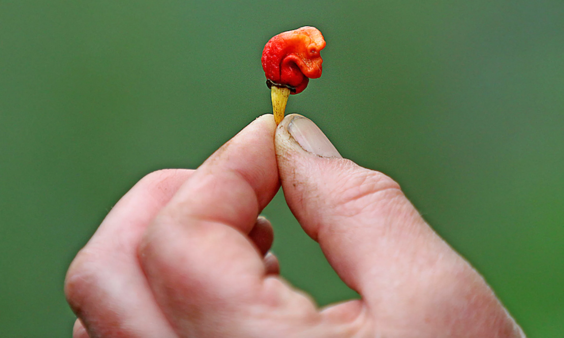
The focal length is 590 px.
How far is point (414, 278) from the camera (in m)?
0.111
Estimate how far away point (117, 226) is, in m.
0.129
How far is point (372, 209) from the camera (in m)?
0.121
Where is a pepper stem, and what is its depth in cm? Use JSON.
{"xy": [279, 101], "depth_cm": 14.5}
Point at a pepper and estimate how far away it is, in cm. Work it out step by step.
Pixel: (291, 64)
Edges: (276, 123), (308, 26)
Apparent size = sqrt((308 - 276)^2 + (123 - 26)^2) = 102 px
Actual size ≈ 2.5 cm
Distance from the camera = focal length * actual size / apparent size = 590 * 2.5 / 102 = 14.5 cm
